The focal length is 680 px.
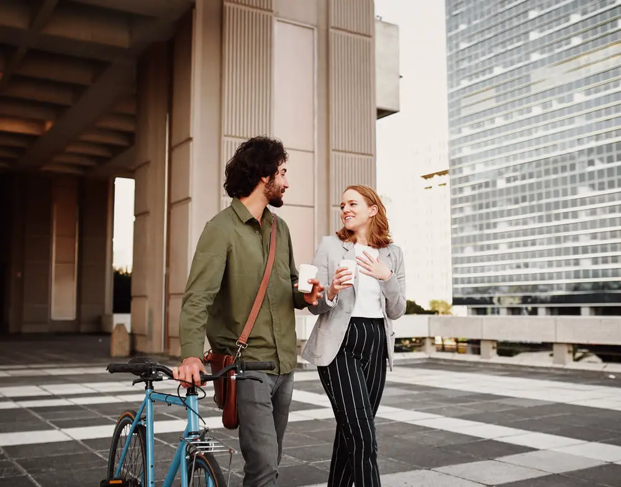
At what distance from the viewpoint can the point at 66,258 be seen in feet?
103

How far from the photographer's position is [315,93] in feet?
50.7

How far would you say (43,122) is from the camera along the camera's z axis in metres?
23.5

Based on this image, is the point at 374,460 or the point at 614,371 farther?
the point at 614,371

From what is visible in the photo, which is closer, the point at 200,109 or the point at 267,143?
the point at 267,143

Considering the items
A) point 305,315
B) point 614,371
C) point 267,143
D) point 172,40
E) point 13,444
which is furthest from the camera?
point 172,40

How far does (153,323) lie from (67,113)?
921 centimetres

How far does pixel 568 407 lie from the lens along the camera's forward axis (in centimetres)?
809

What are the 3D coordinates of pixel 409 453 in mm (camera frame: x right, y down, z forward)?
(805, 1709, 5504)

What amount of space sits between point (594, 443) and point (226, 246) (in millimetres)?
4508

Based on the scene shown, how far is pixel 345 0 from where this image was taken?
1612 cm

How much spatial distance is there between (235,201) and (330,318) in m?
0.77

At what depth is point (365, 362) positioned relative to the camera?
3.43 metres

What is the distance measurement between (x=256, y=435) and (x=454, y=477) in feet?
8.15

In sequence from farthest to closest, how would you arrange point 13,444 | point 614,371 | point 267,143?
1. point 614,371
2. point 13,444
3. point 267,143

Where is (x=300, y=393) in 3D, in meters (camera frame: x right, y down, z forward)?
(-0.13, 2.09, 9.45)

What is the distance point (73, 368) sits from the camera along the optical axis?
534 inches

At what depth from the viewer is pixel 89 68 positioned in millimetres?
18625

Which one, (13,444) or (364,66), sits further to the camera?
(364,66)

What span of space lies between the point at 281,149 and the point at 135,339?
1434 centimetres

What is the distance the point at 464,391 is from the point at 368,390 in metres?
6.57

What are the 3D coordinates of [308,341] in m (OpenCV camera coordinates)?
(-0.01, 0.50, 3.43)

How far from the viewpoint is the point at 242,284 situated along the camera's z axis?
2.90 metres
